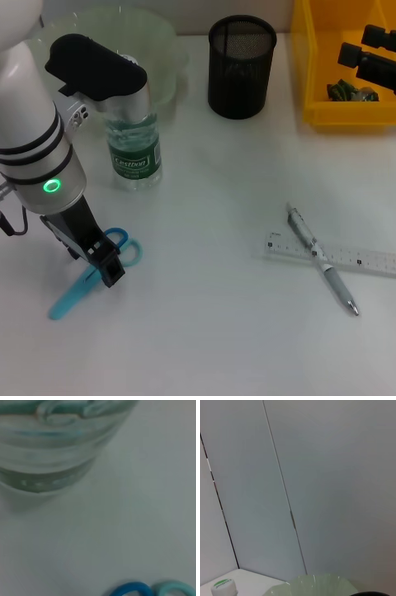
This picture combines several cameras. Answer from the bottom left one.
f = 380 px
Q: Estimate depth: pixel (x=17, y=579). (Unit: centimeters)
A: I'd estimate 19.1 centimeters.
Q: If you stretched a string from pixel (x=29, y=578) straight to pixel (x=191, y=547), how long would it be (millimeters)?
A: Best guess: 87 millimeters.
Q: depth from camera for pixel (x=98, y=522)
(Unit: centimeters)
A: 20.0 centimeters, roughly.
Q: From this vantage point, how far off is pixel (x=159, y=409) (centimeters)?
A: I'd say 21.1 centimeters.
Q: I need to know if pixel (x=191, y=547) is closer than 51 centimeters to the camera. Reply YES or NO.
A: YES
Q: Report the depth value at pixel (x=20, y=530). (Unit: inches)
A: That's 7.6 inches.
